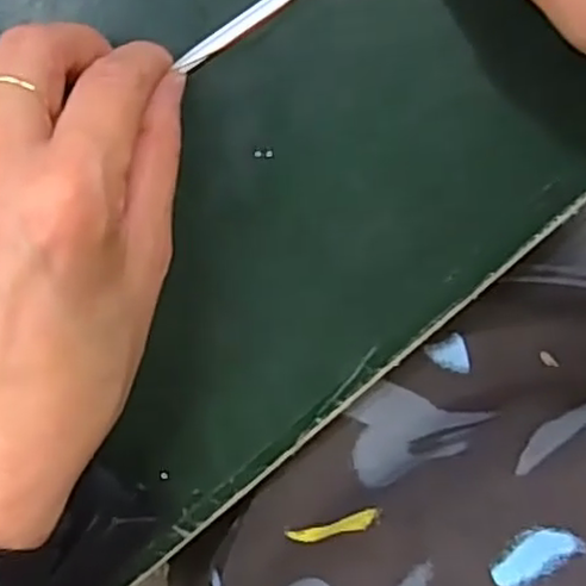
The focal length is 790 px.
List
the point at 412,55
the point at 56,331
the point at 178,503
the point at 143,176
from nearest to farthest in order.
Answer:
the point at 56,331
the point at 143,176
the point at 412,55
the point at 178,503

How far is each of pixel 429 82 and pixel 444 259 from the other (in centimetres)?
6.1

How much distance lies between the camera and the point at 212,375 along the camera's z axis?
0.944 ft

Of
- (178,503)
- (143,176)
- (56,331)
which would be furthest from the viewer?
(178,503)

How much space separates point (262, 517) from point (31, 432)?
138 mm

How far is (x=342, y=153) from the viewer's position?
0.884ft

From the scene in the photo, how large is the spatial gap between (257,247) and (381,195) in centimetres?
4.6

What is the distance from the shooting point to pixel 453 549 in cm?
26.4

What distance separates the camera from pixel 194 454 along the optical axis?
0.953ft

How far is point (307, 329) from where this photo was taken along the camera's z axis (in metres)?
0.285

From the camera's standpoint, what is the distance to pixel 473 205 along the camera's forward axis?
0.914 feet

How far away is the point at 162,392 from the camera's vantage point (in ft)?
0.938

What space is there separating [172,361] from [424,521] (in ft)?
0.326

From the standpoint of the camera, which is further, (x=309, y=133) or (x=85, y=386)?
(x=309, y=133)

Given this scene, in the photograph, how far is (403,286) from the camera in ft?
0.925

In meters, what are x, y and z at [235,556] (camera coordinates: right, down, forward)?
(-0.023, 0.096, 0.310)

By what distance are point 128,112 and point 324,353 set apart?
4.80 inches

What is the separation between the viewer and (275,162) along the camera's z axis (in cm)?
26.7

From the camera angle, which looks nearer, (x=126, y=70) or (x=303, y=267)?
(x=126, y=70)

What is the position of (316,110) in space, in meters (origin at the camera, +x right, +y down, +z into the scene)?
(0.008, -0.063, 0.265)

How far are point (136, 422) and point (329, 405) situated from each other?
2.71 inches

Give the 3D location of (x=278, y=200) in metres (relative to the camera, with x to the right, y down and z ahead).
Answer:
(-0.006, -0.033, 0.271)

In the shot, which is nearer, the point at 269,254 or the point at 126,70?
the point at 126,70
